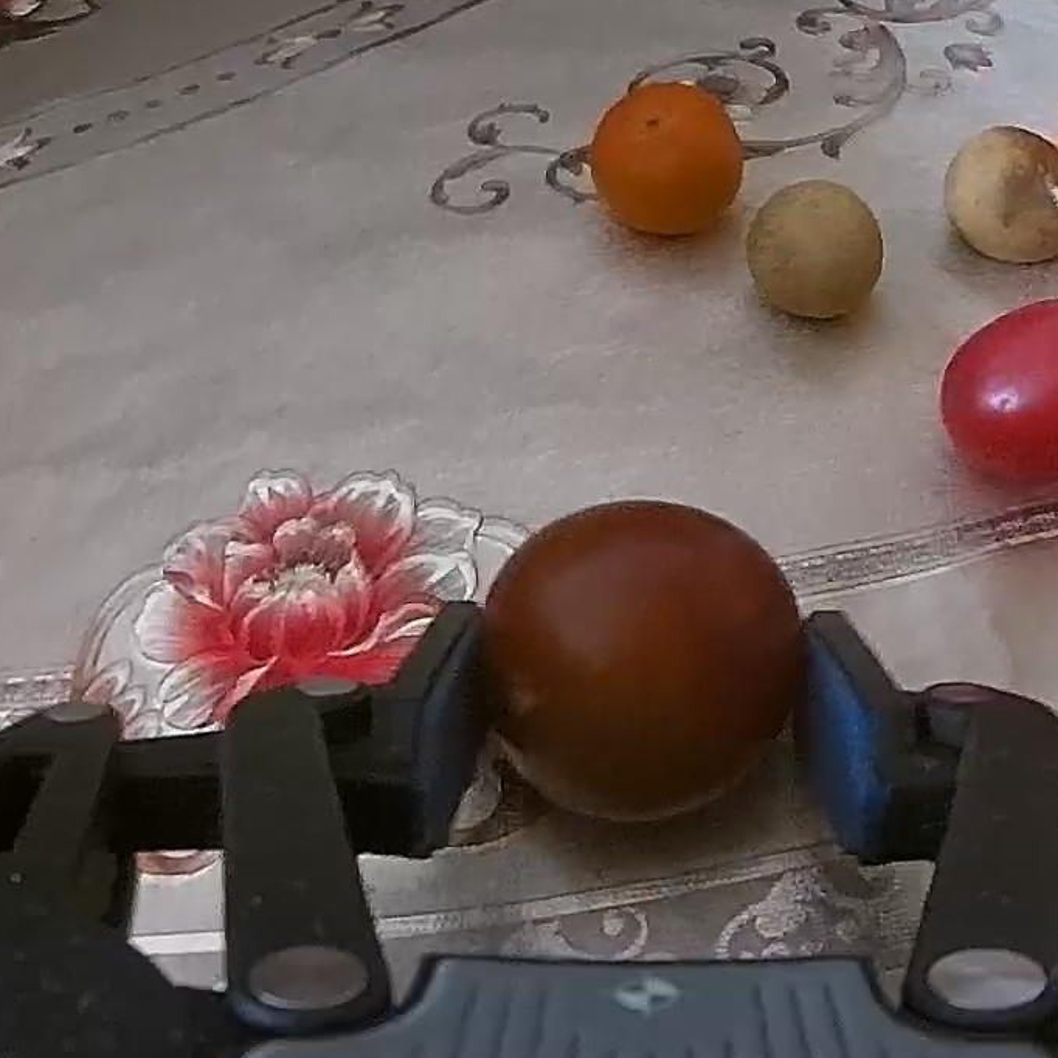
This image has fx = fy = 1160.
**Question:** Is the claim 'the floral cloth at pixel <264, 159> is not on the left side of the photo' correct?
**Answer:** no

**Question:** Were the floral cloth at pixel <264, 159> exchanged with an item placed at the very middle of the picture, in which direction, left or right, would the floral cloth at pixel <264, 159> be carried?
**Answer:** right

